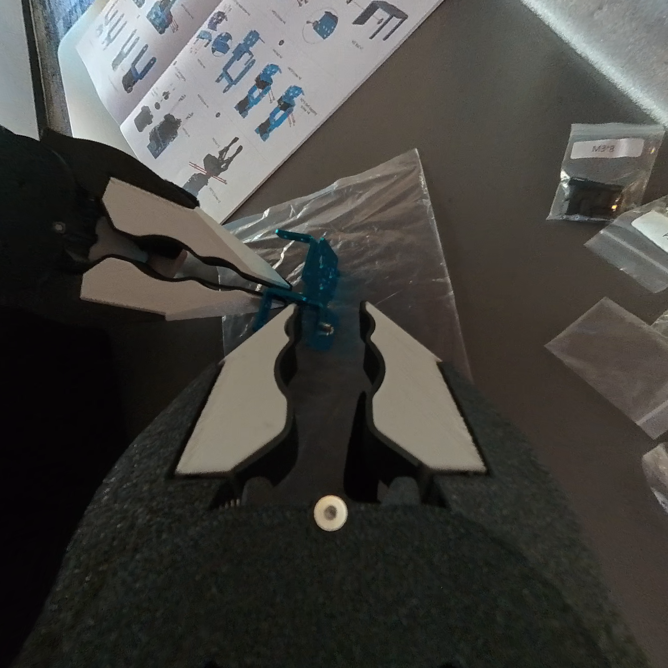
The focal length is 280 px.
Which of the spot at pixel <365, 144> and the spot at pixel <522, 432> is at the front, depth-wise?
A: the spot at pixel <365, 144>
B: the spot at pixel <522, 432>
B
Out of the spot at pixel <7, 101> and the spot at pixel <76, 3>, which one is the farther away?
A: the spot at pixel <76, 3>
B: the spot at pixel <7, 101>
A
whats closer to the camera the spot at pixel <297, 78> or the spot at pixel <473, 156>
A: the spot at pixel <473, 156>
B: the spot at pixel <297, 78>
A
How much distance separates the camera from the spot at pixel <2, 409>?
A: 157.7 centimeters
B: 37.6 centimeters
C: 77.0 centimeters
D: 18.4 centimeters
D
